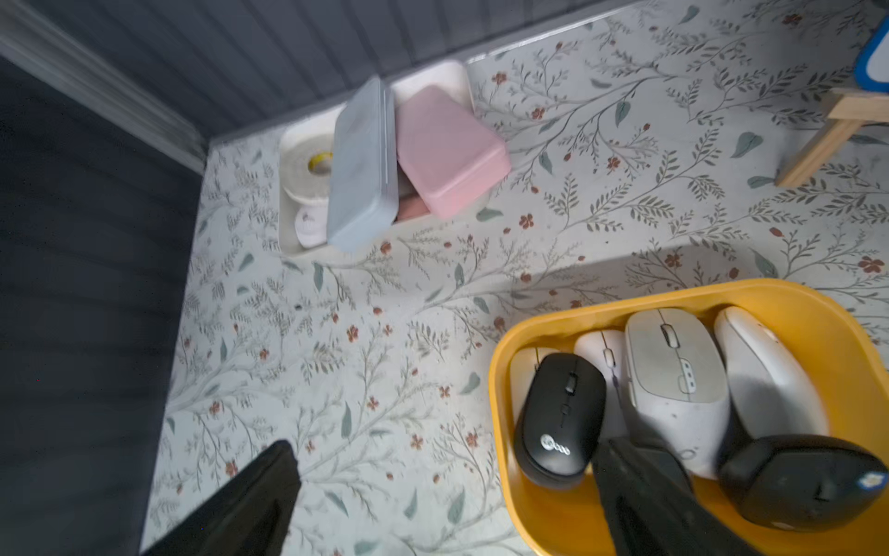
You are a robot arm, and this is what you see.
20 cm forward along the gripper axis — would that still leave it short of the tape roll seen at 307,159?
Yep

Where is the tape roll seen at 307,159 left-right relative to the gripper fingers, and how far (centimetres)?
Left 18.1 cm

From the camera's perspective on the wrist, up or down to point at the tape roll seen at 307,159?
Up

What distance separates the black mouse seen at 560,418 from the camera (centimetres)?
Roughly 23.6 cm

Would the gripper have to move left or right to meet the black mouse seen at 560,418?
Right

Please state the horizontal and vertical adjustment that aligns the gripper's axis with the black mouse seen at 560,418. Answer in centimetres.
Right 8.9 cm, then down 10.7 cm

